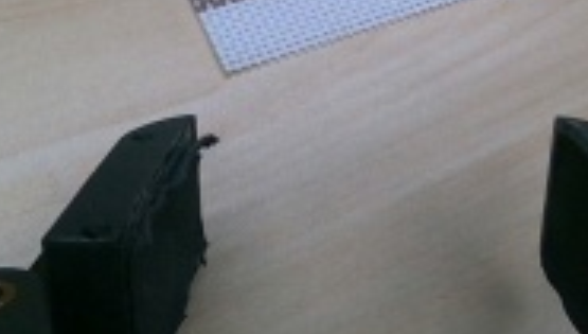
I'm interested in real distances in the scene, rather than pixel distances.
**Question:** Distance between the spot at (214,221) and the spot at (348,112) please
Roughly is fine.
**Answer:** About 3 cm.

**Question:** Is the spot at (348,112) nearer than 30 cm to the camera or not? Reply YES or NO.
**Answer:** YES.

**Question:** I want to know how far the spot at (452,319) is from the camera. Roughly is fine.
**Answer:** About 11 cm.

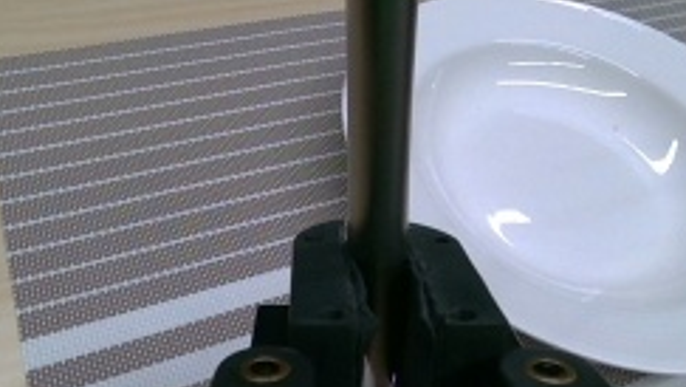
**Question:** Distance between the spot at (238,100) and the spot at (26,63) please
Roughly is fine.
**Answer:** About 10 cm.

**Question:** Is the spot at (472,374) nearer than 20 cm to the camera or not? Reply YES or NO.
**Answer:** YES.

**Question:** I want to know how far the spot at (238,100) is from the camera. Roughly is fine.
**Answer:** About 29 cm.

